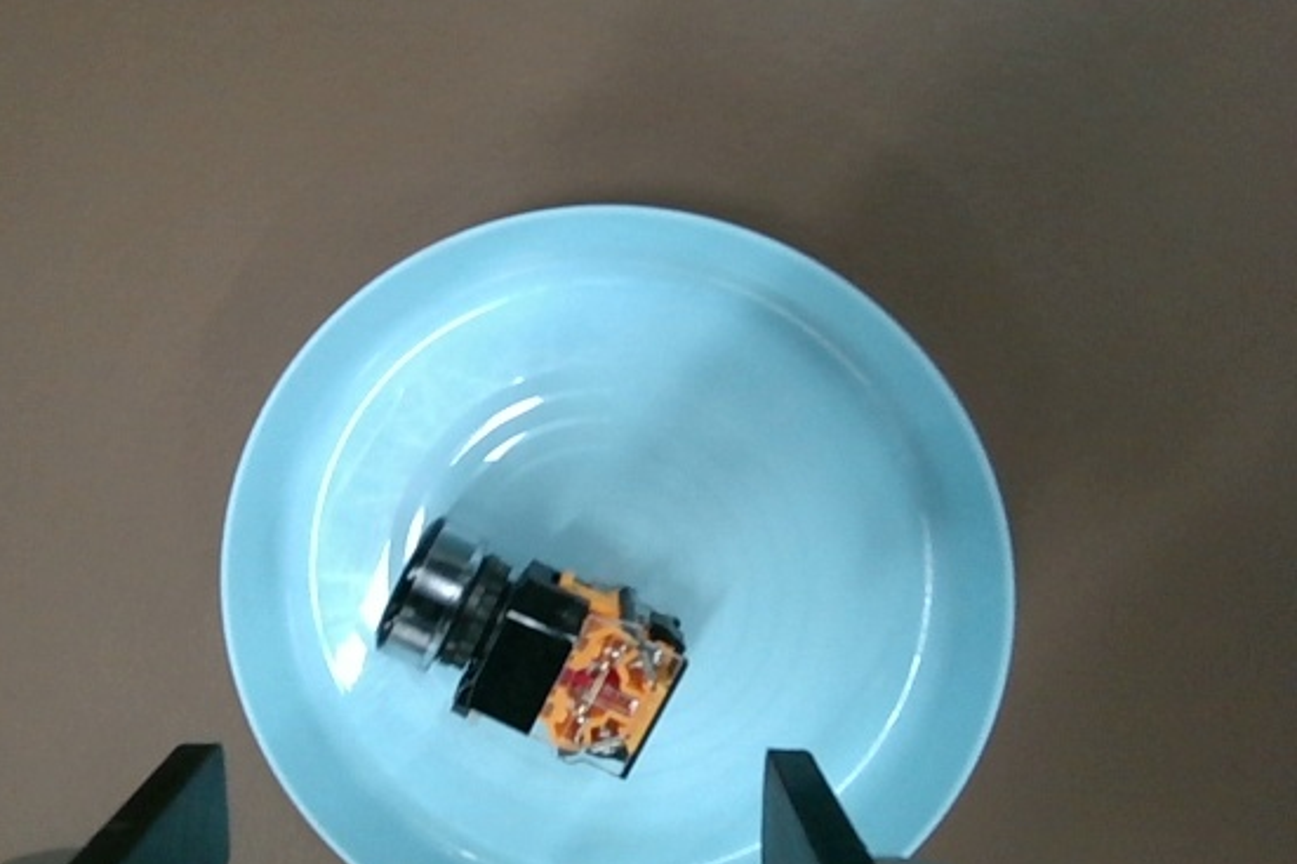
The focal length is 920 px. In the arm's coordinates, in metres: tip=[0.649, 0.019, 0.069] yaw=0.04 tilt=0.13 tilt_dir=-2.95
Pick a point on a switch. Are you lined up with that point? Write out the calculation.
Switch: at (533, 658)
Spot straight below the gripper: (528, 712)
Gap right in the picture ≈ 0.002 m
Gap up in the picture ≈ 0.013 m
Picture right, in the arm's axes = (cos(yaw), sin(yaw)) = (cos(0.04), sin(0.04)) = (0.999, 0.040)
Picture up, in the arm's axes = (-sin(yaw), cos(yaw)) = (-0.040, 0.999)
Move = gap right × picture right + gap up × picture up = 0.002 × (0.999, 0.040) + 0.013 × (-0.040, 0.999) = (0.001, 0.013) m
Goal = tip + move = (0.649, 0.019) + (0.001, 0.013) = (0.650, 0.032) m
Distance to move = √(0.001² + 0.013²) = 0.013 m
Lined up (within 0.02 m)? 0.013 < 0.02, so yes
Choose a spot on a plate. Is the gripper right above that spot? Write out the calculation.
Plate: at (853, 420)
Spot straight below the gripper: (528, 712)
Gap right in the picture ≈ 0.076 m
Gap up in the picture ≈ 0.063 m
Picture right, in the arm's axes = (cos(yaw), sin(yaw)) = (cos(0.04), sin(0.04)) = (0.999, 0.040)
Picture up, in the arm's axes = (-sin(yaw), cos(yaw)) = (-0.040, 0.999)
Move = gap right × picture right + gap up × picture up = 0.076 × (0.999, 0.040) + 0.063 × (-0.040, 0.999) = (0.073, 0.066) m
Goal = tip + move = (0.649, 0.019) + (0.073, 0.066) = (0.722, 0.085) m
Distance to move = √(0.073² + 0.066²) = 0.098 m
Lined up (within 0.02 m)? 0.098 ≥ 0.02, so no
